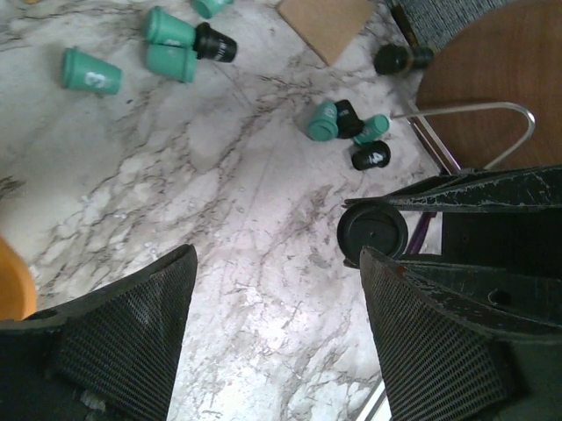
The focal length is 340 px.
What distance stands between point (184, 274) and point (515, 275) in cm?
15.5

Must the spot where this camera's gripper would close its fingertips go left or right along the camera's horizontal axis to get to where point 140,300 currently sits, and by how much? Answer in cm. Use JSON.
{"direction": "left", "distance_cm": 3.2}

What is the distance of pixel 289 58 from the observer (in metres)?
0.428

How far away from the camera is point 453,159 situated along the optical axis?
0.497 m

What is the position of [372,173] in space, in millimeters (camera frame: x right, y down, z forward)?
(124, -52, 462)

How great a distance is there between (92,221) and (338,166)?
0.281 meters

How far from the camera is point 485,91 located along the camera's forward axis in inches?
16.31

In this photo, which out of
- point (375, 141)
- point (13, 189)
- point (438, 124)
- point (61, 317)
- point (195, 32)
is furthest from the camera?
point (438, 124)

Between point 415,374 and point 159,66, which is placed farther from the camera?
point 159,66

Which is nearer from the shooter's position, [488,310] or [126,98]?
[488,310]

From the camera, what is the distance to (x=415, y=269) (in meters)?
0.182

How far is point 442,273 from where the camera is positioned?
17.8cm

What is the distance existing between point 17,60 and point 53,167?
9.5 cm

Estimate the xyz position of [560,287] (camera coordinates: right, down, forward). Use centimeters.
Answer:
(12.8, 3.5, 15.6)

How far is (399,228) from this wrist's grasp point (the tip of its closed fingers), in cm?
7.3

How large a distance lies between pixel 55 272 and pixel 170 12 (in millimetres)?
281

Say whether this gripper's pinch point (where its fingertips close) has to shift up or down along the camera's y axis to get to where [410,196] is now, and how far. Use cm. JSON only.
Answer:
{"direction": "up", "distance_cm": 2.6}

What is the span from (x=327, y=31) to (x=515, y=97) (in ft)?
0.807

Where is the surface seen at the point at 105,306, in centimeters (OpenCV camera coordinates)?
(-4.2, 2.3, 8.2)

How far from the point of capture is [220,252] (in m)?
0.339

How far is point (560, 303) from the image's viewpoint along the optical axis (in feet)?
0.510

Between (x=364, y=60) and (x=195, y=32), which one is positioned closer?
(x=195, y=32)

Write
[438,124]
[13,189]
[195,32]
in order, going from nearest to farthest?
[13,189]
[195,32]
[438,124]

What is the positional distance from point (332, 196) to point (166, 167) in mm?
197

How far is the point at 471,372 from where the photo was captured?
2.35 inches

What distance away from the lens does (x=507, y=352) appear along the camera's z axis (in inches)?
1.96

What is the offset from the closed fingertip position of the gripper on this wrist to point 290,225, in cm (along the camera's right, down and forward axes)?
(1.7, -0.2, 23.4)
